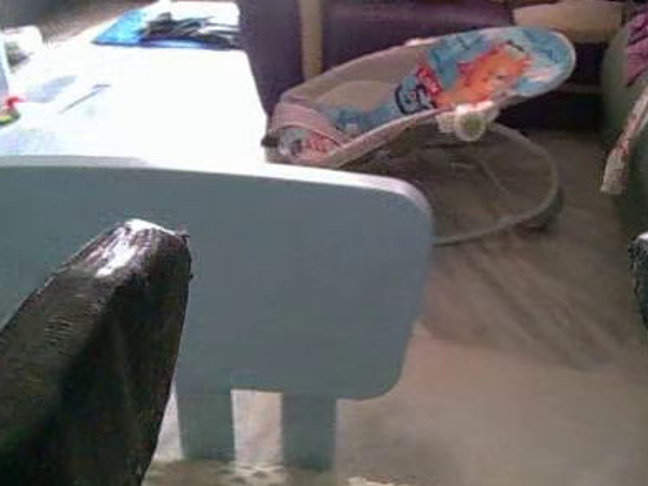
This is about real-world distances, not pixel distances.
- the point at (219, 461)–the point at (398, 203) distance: 28 cm
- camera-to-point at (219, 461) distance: 59 cm
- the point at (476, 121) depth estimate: 130 cm
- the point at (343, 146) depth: 134 cm
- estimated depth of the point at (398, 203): 48 cm
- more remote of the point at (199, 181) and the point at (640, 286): the point at (199, 181)
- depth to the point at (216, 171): 50 cm
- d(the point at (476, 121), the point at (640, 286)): 125 cm
